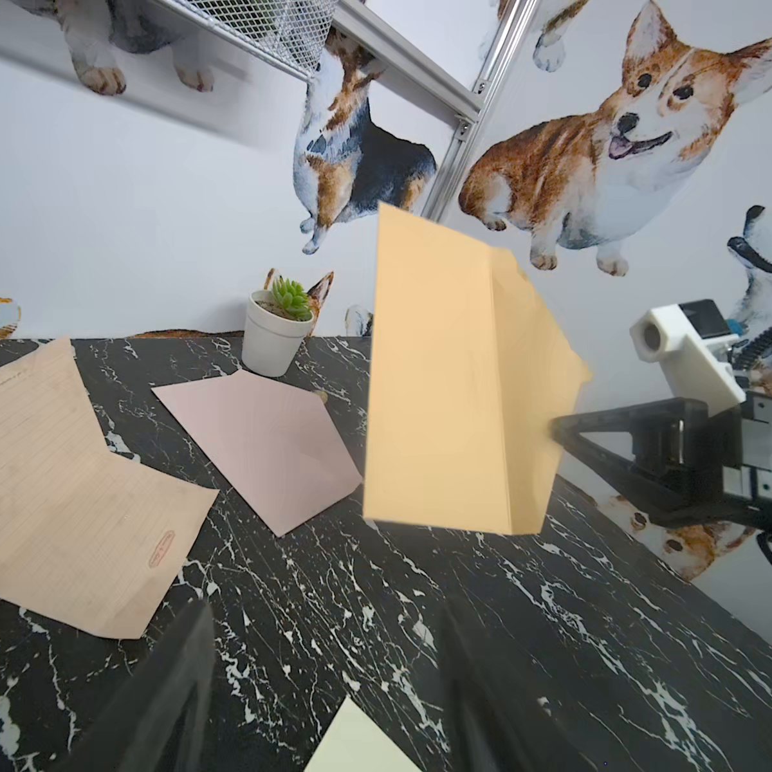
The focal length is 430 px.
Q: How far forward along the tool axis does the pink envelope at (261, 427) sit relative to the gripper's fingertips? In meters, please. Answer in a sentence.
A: The gripper's remaining advance to be level with the pink envelope at (261, 427) is 0.349 m.
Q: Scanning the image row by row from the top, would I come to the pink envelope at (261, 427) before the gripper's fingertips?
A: Yes.
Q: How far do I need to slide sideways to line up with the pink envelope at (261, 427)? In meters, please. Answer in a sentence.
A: The arm's lateral step to align the jaws with the pink envelope at (261, 427) is 0.075 m left.
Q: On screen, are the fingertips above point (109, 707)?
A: Yes.
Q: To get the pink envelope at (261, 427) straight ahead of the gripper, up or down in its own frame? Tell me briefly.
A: It's down.
